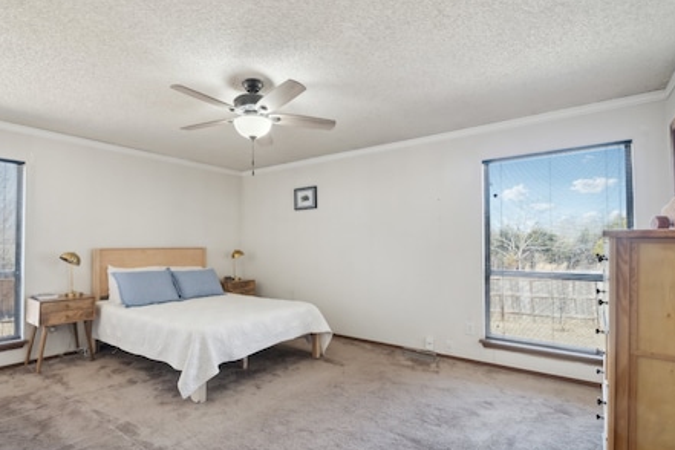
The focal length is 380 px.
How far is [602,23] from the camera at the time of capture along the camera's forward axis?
7.63 ft

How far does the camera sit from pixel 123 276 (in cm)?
382

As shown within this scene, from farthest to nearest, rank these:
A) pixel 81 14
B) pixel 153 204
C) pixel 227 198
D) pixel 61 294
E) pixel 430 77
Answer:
pixel 227 198 → pixel 153 204 → pixel 61 294 → pixel 430 77 → pixel 81 14

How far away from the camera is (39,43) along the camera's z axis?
213cm

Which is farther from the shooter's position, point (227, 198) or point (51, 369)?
point (227, 198)

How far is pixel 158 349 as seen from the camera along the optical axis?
3.02 metres

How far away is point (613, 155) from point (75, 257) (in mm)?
5140

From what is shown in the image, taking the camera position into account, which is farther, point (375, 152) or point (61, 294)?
point (375, 152)

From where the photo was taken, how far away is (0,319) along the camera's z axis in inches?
131

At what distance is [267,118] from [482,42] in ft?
4.69

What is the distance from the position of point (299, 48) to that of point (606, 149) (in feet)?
9.39

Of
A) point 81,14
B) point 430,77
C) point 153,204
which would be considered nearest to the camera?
point 81,14

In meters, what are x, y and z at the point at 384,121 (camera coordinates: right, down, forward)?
(0.43, -0.99, 3.85)

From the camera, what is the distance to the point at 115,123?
356 cm

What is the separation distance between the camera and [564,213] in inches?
147

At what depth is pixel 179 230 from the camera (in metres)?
5.05

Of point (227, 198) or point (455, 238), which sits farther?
point (227, 198)

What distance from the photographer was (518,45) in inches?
98.6

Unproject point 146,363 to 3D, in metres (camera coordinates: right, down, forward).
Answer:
(-1.98, 1.43, 3.62)

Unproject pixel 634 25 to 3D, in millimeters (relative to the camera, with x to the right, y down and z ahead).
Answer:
(1599, -1083, 2364)

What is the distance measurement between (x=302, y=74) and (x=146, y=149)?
2.83 metres

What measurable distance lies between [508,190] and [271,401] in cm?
301

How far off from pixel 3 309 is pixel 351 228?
388 centimetres
